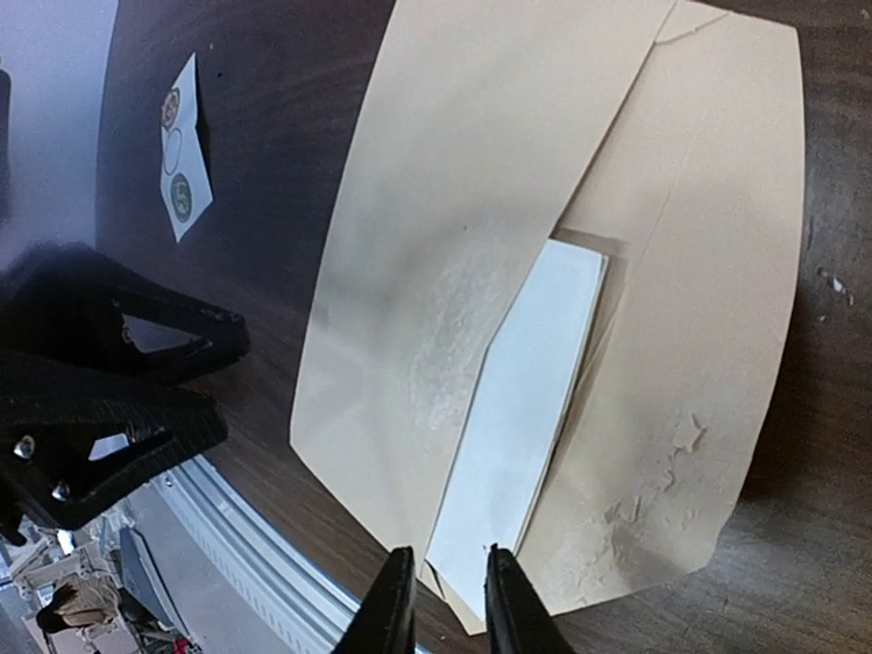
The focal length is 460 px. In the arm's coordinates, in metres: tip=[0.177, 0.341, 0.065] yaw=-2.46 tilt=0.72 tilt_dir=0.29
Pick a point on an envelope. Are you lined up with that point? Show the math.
Envelope: at (628, 130)
Where the gripper would land if it went straight down: (556, 482)
Error right in the picture ≈ 0.020 m
Error up in the picture ≈ 0.099 m
Picture right, in the arm's axes = (cos(yaw), sin(yaw)) = (cos(-2.46), sin(-2.46)) = (-0.777, -0.630)
Picture up, in the arm's axes = (-sin(yaw), cos(yaw)) = (0.630, -0.777)
Move = error right × picture right + error up × picture up = 0.020 × (-0.777, -0.630) + 0.099 × (0.630, -0.777) = (0.047, -0.090) m
Goal = tip + move = (0.177, 0.341) + (0.047, -0.090) = (0.224, 0.251) m
Length of the move = √(0.047² + (-0.090)²) = 0.102 m
Lined up (within 0.02 m)? 0.102 ≥ 0.02, so no
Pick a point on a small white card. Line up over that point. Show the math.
Small white card: at (185, 190)
Where the gripper would land if it went straight down: (556, 482)
Error right in the picture ≈ -0.242 m
Error up in the picture ≈ 0.116 m
Picture right, in the arm's axes = (cos(yaw), sin(yaw)) = (cos(-2.46), sin(-2.46)) = (-0.777, -0.630)
Picture up, in the arm's axes = (-sin(yaw), cos(yaw)) = (0.630, -0.777)
Move = error right × picture right + error up × picture up = -0.242 × (-0.777, -0.630) + 0.116 × (0.630, -0.777) = (0.261, 0.062) m
Goal = tip + move = (0.177, 0.341) + (0.261, 0.062) = (0.438, 0.403) m
Length of the move = √(0.261² + 0.062²) = 0.268 m
Already lined up (within 0.02 m)? 0.268 ≥ 0.02, so no
